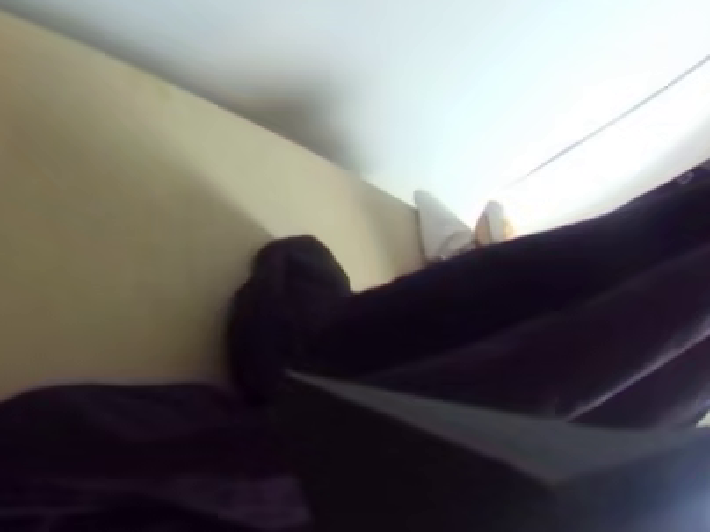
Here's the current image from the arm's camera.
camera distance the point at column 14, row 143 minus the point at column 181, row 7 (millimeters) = -243
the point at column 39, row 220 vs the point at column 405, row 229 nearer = point at column 39, row 220
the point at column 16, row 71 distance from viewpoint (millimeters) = 303
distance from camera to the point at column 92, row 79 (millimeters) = 362
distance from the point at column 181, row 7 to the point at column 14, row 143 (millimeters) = 304
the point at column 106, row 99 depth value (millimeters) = 365
